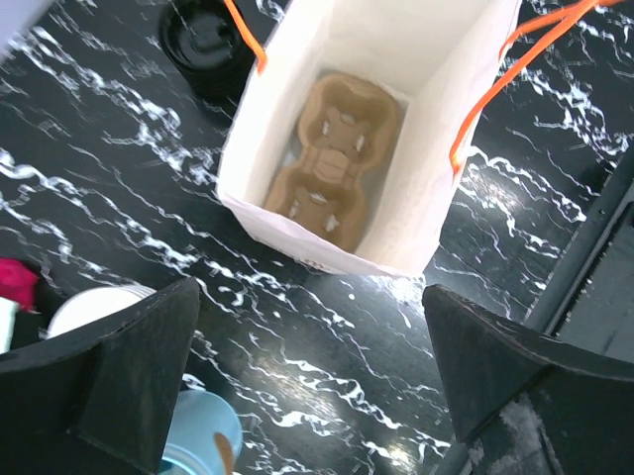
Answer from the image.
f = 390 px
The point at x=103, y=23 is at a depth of 46.8 centimetres.
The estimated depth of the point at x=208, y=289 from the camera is 45.2 centimetres.
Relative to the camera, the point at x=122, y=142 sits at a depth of 45.8 centimetres.
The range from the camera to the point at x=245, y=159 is 22.6 centimetres.
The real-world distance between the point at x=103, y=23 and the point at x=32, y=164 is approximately 19.3 centimetres.
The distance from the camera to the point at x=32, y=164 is 44.9 centimetres.
